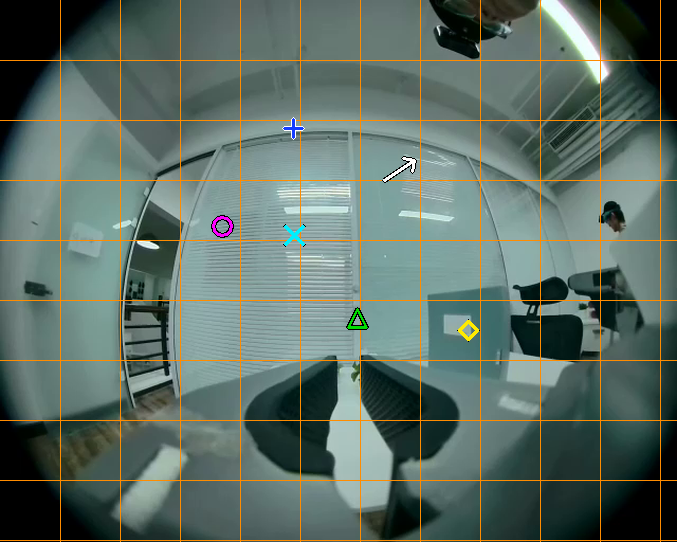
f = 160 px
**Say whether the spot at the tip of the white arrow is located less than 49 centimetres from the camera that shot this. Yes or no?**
No.

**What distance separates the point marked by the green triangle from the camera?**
72.4 centimetres.

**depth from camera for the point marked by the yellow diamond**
33.4 centimetres.

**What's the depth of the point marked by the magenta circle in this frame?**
82.1 centimetres.

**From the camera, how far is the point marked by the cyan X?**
82.0 centimetres.

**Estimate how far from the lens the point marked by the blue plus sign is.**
101.9 centimetres.

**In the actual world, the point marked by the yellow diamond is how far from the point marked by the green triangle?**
46.8 centimetres.

